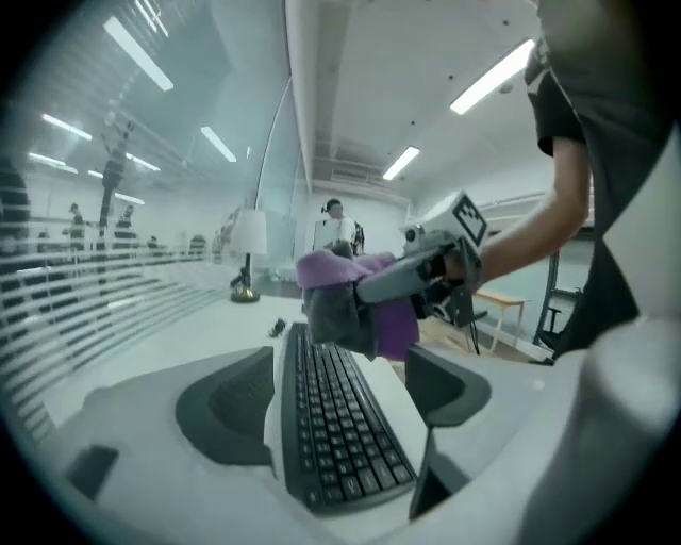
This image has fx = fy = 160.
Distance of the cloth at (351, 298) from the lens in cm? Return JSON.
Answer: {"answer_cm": 16.3}
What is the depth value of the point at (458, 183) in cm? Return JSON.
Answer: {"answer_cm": 295.9}
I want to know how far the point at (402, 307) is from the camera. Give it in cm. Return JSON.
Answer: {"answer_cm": 17.8}
